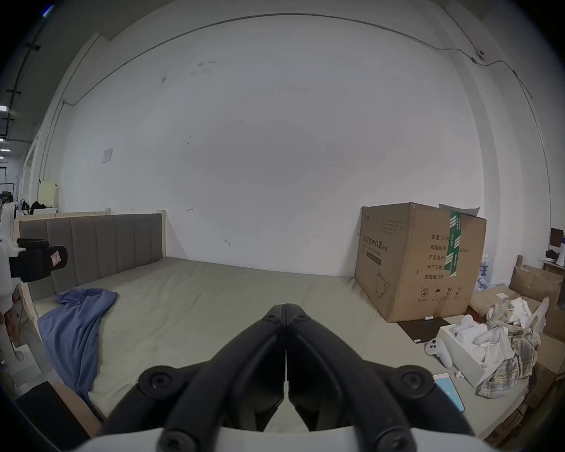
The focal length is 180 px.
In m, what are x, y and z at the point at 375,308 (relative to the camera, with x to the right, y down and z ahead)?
(0.438, 0.386, 0.729)

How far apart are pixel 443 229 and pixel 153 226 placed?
5.707ft

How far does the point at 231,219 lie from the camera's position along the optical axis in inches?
49.57

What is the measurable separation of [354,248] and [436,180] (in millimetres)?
906

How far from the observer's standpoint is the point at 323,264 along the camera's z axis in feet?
3.990

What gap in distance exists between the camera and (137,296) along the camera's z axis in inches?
23.76

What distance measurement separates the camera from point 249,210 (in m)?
1.243

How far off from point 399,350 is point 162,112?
2261 mm

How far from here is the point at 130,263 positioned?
905 millimetres

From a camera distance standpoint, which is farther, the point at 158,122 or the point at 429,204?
the point at 158,122

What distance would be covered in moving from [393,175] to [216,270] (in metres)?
1.402

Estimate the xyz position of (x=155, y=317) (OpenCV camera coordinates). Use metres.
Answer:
(-0.461, 0.328, 0.497)

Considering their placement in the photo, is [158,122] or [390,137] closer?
[390,137]

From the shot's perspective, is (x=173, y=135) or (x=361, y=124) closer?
(x=361, y=124)

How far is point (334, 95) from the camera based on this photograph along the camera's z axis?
1.127 meters

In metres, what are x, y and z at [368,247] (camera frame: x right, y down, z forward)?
(0.509, 0.123, 0.999)

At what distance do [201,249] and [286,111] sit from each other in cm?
121.7

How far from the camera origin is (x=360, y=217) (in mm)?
1175

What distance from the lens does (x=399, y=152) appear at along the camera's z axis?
1.106 metres

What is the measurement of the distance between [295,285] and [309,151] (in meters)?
0.874

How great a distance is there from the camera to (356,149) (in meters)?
1.144
